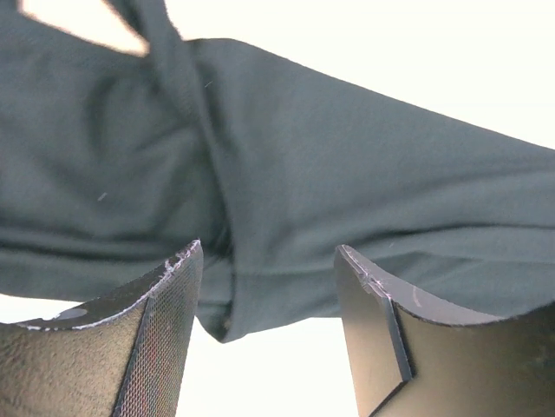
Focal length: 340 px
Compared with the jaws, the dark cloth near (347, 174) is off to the right.
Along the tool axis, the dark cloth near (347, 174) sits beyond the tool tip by 0.09 m.
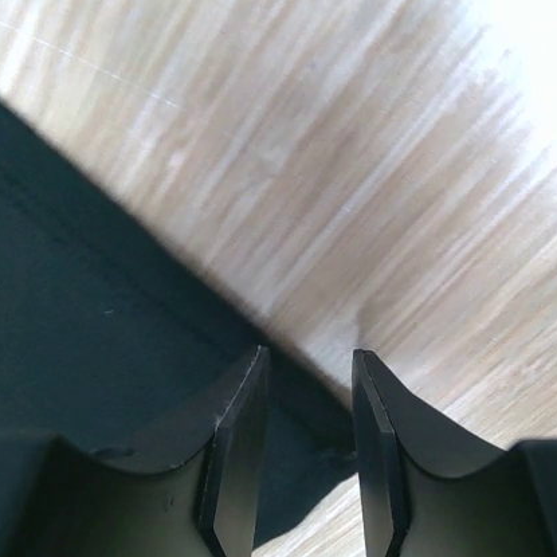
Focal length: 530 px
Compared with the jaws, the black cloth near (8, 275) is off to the left.
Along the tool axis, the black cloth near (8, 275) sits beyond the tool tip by 0.03 m.
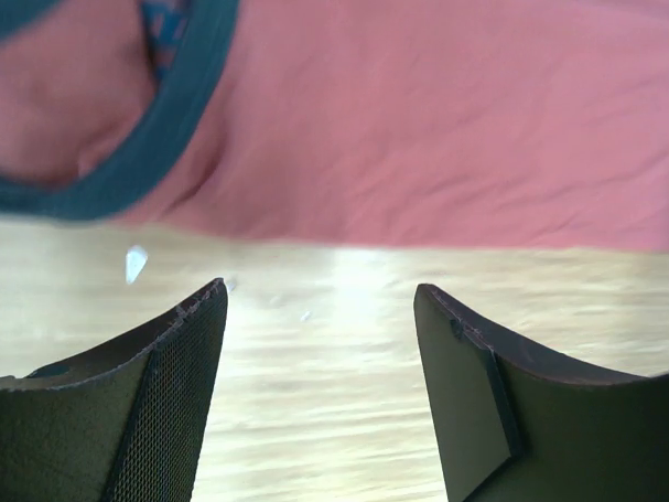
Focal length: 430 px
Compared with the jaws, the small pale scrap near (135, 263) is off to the left.
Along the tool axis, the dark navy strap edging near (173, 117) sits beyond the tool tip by 0.08 m.
